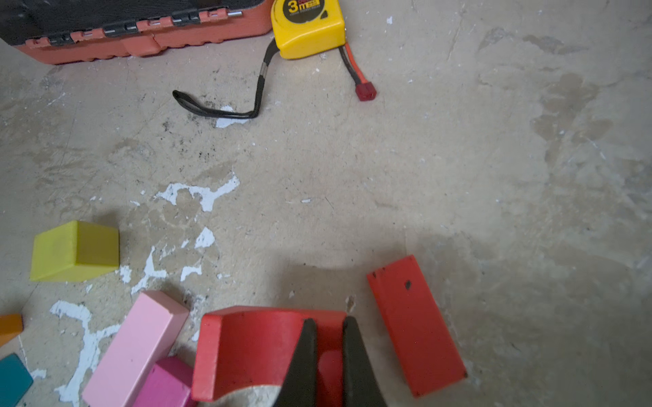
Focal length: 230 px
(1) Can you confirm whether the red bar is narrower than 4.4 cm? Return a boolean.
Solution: true
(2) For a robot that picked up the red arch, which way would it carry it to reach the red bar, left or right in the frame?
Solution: right
